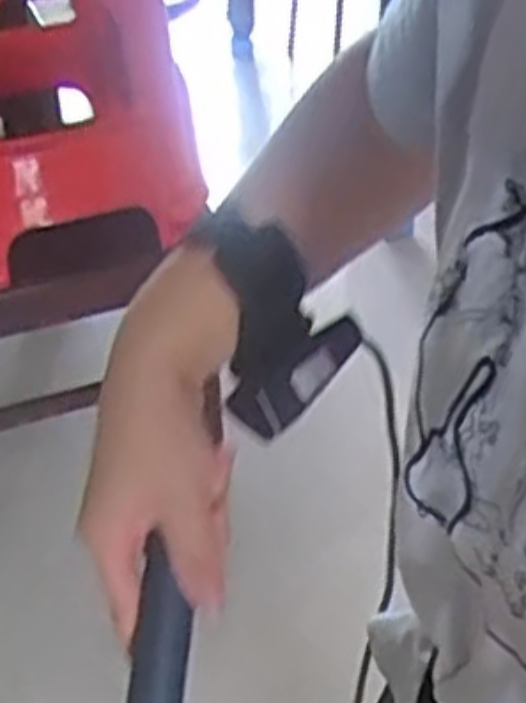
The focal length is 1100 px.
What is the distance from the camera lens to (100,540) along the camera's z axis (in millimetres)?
464

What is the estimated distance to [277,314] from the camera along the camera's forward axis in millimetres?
499

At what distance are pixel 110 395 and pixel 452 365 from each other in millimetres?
178

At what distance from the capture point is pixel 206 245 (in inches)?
18.60

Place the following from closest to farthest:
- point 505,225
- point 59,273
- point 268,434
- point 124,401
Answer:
1. point 505,225
2. point 124,401
3. point 268,434
4. point 59,273

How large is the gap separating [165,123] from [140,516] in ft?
3.93

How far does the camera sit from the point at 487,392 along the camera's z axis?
1.019 feet

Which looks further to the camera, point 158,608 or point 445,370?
point 158,608

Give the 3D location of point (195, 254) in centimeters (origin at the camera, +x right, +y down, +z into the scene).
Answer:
(-2.9, -4.1, 47.0)

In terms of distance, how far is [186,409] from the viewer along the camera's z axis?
1.517ft

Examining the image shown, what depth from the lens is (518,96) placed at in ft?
1.00

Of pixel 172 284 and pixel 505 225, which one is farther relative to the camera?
pixel 172 284

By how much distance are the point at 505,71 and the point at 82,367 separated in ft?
7.33

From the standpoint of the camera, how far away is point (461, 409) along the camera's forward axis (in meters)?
0.32

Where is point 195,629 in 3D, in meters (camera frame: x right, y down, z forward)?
(-0.030, 0.123, 0.479)

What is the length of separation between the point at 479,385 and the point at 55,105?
231.8 cm

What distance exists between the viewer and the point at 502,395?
30.5 cm

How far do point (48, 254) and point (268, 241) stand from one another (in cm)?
111.5

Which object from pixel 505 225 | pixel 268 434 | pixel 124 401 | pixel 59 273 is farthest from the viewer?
pixel 59 273

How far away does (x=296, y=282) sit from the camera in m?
0.50

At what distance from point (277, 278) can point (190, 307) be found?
0.05 meters

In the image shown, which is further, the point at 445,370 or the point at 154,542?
the point at 154,542

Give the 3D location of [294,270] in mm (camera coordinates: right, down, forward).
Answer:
(14, -36, 500)
